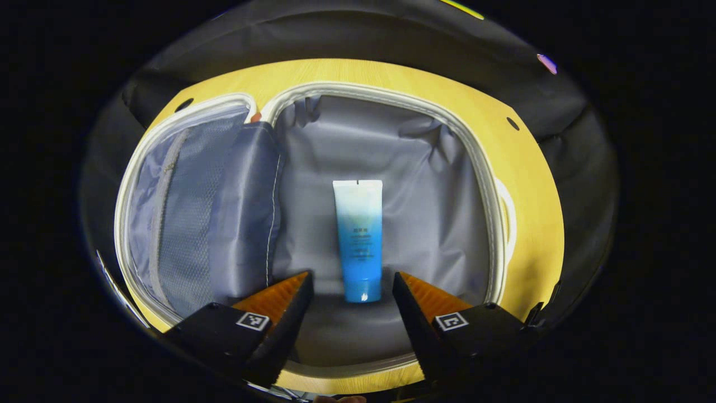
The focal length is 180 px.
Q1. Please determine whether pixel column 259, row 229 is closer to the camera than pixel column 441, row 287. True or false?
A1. True.

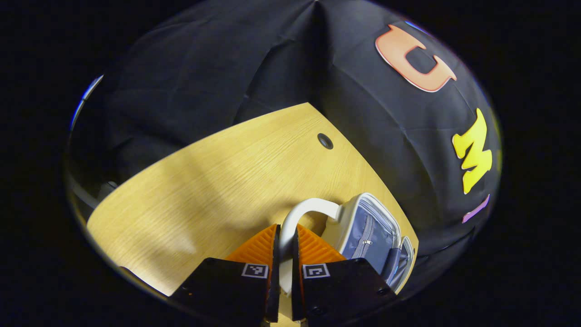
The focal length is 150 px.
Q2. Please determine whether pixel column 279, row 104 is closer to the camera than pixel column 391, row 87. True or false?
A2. False.

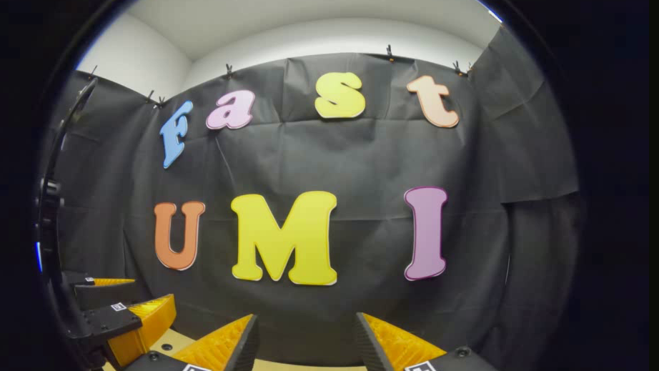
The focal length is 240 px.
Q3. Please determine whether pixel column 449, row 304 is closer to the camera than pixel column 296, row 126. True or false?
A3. True.

